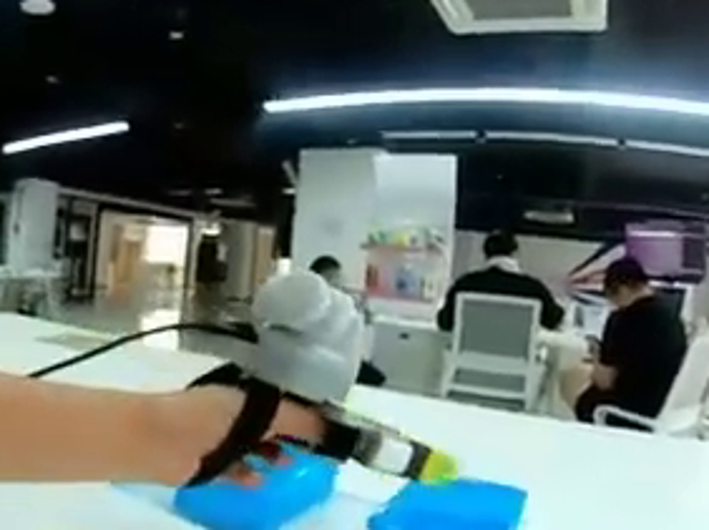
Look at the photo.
Question: Give the range difference of pixel (x=639, y=177) relative to pixel (x=390, y=197). Tell me briefly.
Answer: Around 0.72 metres deeper.

Question: Give the range difference of pixel (x=597, y=21) relative to pixel (x=438, y=508). Tell me briefly.
Answer: Around 1.90 metres deeper.

Question: Give the range difference of pixel (x=292, y=242) relative to pixel (x=602, y=418). Tell me briefly.
Answer: Around 2.98 metres deeper.

Question: What depth would a depth sensor at the camera report for pixel (x=506, y=1)? Tell me briefly.
Answer: The depth is 2.42 metres.

Question: If I drew a straight line from pixel (x=506, y=1) to pixel (x=639, y=177), how long would it be? Tell me briefly.
Answer: About 3.60 metres, straight-line.

